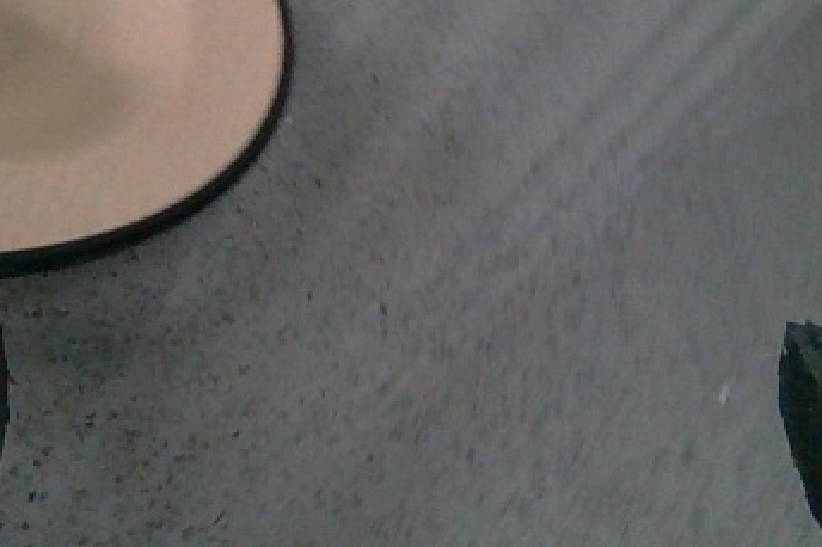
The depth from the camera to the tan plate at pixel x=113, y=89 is 267 mm.
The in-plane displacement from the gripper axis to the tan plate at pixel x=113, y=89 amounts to 60 mm left and 52 mm down.
